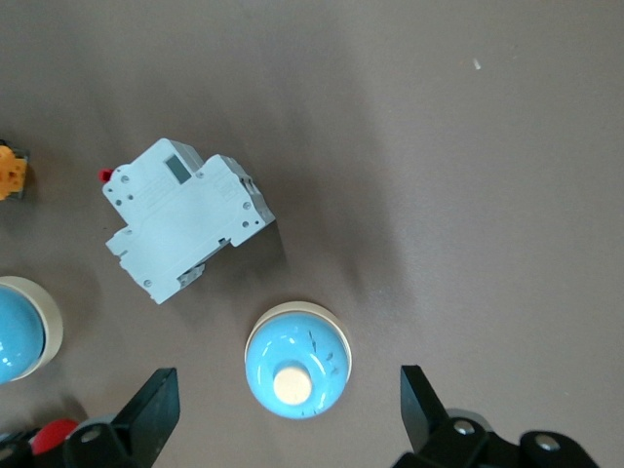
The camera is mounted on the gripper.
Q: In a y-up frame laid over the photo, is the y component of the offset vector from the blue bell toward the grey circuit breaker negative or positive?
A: positive
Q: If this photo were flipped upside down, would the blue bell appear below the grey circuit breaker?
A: no
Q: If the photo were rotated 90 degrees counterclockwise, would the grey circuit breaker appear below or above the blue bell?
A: below
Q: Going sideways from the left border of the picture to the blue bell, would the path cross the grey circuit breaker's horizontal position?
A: yes
